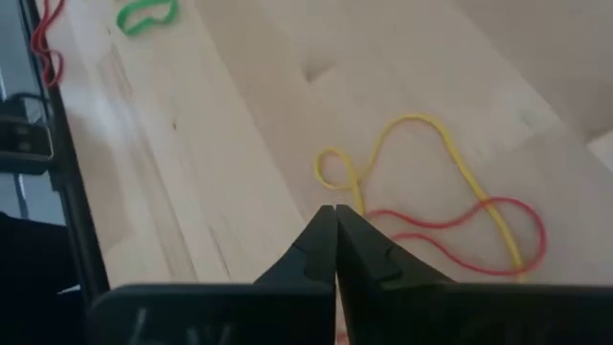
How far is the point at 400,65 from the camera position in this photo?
0.18 metres

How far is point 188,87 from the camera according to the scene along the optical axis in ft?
0.82

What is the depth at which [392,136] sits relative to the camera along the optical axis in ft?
0.59

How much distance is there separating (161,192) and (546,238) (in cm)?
24.9

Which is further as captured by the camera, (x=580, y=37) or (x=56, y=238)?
(x=56, y=238)

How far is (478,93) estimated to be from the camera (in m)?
0.16

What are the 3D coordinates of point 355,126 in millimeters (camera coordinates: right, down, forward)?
(31, -26, 188)

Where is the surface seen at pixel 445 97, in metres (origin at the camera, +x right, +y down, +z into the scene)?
(0.077, -0.040, 0.169)

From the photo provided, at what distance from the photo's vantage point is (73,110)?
1.027ft

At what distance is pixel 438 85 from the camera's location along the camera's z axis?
0.17 meters

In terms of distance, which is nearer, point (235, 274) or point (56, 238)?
point (235, 274)

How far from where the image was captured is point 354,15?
0.651ft

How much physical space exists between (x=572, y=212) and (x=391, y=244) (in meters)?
0.12

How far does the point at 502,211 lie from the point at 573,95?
6.3cm

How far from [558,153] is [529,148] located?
0.47 inches

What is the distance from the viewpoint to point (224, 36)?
242 mm

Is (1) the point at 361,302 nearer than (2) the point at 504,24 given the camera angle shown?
Yes
